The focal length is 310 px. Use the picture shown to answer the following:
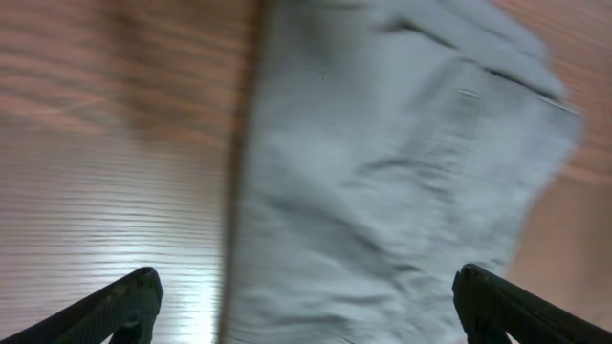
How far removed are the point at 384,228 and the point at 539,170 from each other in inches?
8.26

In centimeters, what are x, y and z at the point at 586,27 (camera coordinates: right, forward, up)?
(29.3, 32.4, 15.3)

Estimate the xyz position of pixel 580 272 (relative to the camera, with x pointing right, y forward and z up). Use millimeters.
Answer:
(370, 417, -136)

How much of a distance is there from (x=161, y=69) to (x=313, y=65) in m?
0.10

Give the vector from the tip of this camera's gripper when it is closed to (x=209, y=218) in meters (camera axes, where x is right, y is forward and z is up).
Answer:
(-0.066, 0.115, 0.003)

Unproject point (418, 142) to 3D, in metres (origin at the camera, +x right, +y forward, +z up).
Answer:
(0.094, 0.266, 0.026)

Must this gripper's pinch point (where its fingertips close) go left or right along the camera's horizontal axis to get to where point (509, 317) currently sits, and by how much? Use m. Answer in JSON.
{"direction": "right", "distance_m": 0.046}

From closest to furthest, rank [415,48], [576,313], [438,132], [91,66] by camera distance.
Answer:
[91,66] < [415,48] < [438,132] < [576,313]

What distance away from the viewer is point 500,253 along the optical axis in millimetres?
342

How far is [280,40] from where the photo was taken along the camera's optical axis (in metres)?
0.21

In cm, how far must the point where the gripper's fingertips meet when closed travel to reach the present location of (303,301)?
17.1

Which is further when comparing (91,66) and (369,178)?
(369,178)

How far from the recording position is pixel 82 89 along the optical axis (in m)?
0.17

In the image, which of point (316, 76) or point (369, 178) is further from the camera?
point (369, 178)

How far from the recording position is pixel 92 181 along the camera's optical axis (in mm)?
180

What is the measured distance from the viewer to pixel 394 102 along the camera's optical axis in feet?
0.82

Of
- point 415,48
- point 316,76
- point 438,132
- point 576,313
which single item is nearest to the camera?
point 316,76

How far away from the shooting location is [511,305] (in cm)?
7.0

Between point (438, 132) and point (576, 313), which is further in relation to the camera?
point (576, 313)

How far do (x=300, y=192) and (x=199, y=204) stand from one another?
0.07 meters

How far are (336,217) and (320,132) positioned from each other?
0.07m

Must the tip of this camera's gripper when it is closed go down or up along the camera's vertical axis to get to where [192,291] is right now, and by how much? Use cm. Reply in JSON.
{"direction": "down", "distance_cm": 4.9}

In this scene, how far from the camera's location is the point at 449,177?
289 millimetres

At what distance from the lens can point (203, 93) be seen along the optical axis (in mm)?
194

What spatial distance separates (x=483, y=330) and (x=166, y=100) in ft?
0.62

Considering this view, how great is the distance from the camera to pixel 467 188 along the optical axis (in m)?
0.30

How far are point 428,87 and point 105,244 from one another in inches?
10.35
